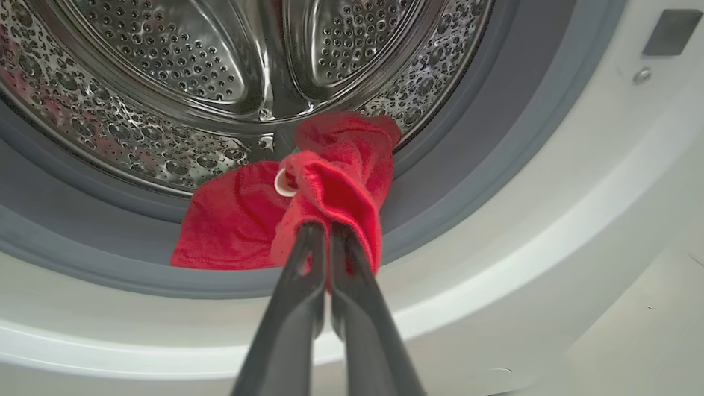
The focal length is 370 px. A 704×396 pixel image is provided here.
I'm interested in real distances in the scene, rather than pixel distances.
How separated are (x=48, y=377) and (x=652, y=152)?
39.6cm

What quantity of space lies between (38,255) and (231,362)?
0.470 feet

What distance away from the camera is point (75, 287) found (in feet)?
0.676

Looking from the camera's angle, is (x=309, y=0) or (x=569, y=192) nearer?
(x=569, y=192)

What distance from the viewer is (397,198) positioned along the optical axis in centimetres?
20.2

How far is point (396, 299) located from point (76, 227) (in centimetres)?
20.3

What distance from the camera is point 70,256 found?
18.4cm

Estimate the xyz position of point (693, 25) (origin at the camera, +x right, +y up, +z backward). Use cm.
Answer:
(13.8, 7.0, -14.5)

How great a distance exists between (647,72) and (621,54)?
0.066 feet

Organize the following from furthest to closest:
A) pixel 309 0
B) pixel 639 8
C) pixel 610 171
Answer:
pixel 309 0 → pixel 610 171 → pixel 639 8

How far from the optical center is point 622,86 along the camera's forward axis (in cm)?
16.3

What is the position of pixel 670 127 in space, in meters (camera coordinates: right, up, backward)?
(0.150, 0.033, -0.173)

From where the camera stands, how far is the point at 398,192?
0.659ft

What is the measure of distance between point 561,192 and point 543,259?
0.053 m

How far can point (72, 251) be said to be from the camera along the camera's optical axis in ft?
0.602

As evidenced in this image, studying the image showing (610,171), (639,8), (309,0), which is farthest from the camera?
(309,0)

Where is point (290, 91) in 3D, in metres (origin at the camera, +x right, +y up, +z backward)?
(-0.085, 0.149, -0.505)

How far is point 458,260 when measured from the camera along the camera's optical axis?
0.241m

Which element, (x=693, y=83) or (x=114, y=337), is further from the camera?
(x=114, y=337)

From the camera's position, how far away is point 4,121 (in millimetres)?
178

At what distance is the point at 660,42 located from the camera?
0.489ft

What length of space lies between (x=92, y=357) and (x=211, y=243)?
0.420ft
